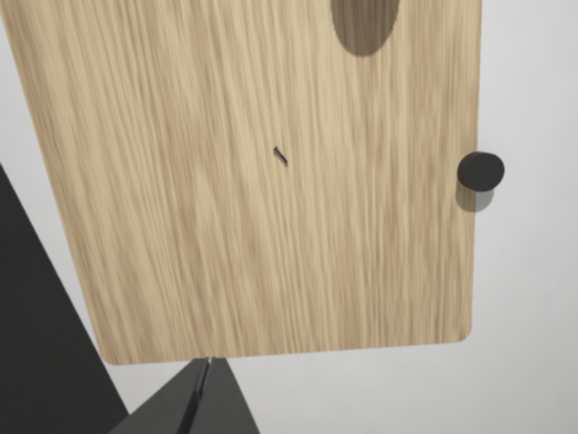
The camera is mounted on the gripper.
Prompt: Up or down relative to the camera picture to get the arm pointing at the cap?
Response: Up.

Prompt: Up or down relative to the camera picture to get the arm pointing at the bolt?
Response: Up.

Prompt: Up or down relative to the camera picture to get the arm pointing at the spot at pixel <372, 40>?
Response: Up.

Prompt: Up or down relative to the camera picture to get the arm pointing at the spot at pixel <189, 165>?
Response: Up.

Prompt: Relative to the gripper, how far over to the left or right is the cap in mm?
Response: 203 mm to the right.

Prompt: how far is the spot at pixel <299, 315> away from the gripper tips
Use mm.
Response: 280 mm.

